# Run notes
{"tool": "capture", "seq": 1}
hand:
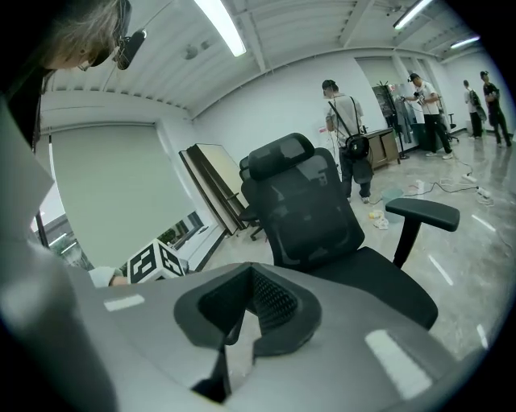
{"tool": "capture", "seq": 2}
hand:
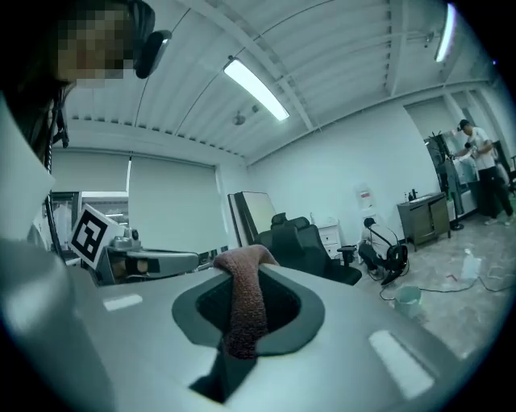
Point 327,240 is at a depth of 1.94m.
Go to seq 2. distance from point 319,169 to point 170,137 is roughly 3.04m
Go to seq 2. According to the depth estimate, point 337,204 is 2.18m from the camera.
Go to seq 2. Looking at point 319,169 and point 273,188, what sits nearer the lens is point 319,169.
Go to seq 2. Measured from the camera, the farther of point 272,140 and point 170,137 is point 272,140.
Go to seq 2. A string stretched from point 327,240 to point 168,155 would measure 3.40m.
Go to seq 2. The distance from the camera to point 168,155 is 2.02m.
